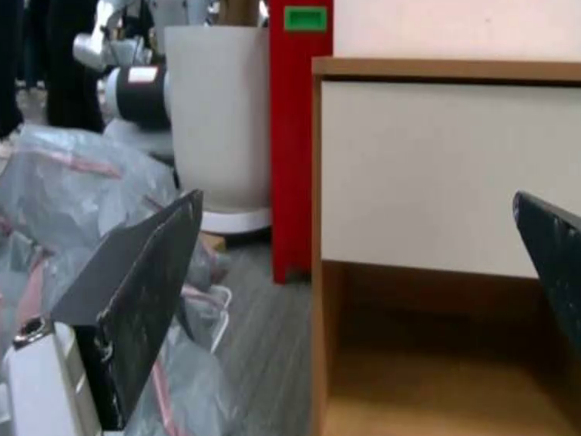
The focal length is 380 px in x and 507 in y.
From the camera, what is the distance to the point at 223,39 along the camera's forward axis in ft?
3.26

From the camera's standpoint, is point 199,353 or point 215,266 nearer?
point 199,353

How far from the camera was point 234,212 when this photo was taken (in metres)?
1.16

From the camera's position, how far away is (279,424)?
647 millimetres

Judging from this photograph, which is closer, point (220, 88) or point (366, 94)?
point (366, 94)

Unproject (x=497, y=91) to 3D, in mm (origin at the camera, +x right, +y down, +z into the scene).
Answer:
(189, -87, 329)

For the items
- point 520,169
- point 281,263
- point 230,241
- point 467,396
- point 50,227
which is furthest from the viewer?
point 230,241

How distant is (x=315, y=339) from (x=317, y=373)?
40mm

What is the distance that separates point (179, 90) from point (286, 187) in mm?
399

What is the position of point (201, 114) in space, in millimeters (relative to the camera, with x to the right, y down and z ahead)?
(-246, -218, 1075)

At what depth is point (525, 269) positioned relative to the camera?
36.7 cm

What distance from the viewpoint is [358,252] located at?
406 mm

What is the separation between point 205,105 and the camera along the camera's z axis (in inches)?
41.80

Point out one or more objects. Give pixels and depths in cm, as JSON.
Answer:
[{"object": "table", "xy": [492, 155], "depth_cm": 34.5}]

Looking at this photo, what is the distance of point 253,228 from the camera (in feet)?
3.83

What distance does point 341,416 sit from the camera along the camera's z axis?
553 mm

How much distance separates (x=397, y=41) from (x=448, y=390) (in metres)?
0.44

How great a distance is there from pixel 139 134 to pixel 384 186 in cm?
130.8
